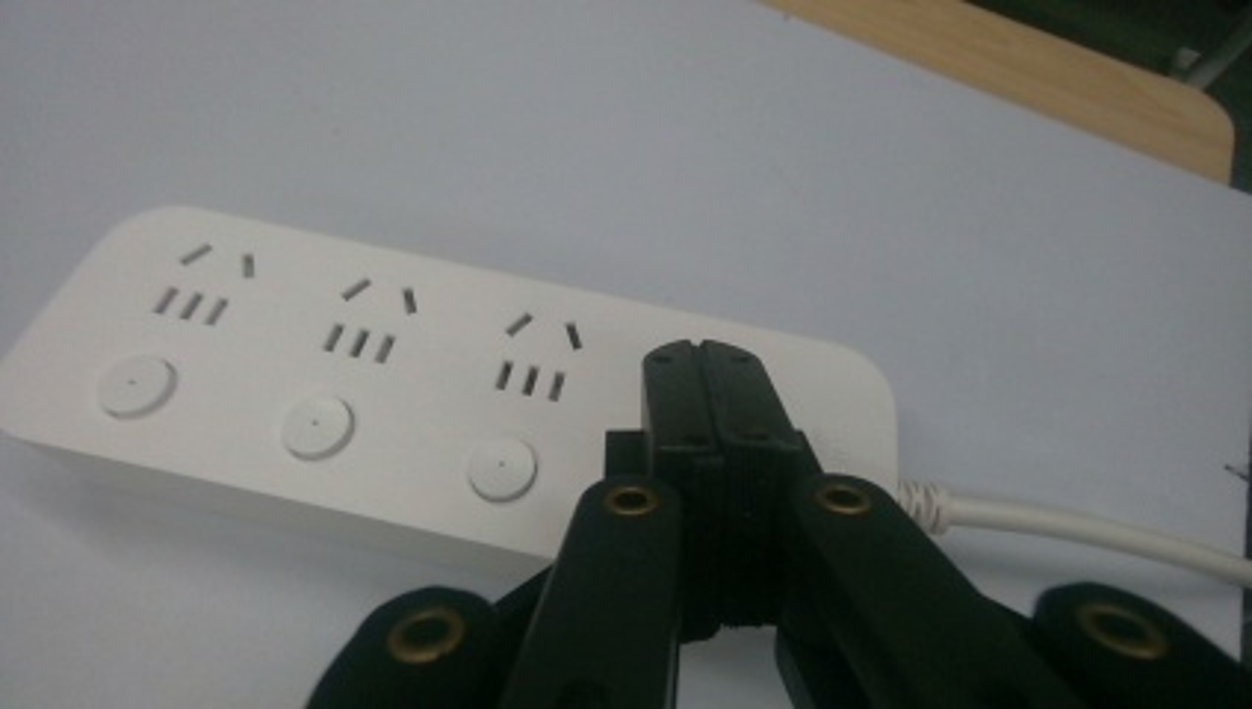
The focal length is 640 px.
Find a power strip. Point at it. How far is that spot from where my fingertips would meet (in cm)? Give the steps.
Where the fingertips would meet: pixel (675, 391), depth: about 11.2 cm
Power strip: pixel (267, 367), depth: about 14.6 cm
Forward = object depth - fingertip depth = 14.6 - 11.2 = 3.4 cm
Right of the fingertips: about -9.0 cm
Down from the fingertips: about -0.3 cm
Total distance = sqrt(forward^2 + right^2 + down^2) = sqrt(3.4^2 + (-9.0)^2 + (-0.3)^2) = 9.6 cm
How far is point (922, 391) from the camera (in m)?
0.195
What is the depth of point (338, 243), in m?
0.164
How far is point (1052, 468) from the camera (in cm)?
18.6
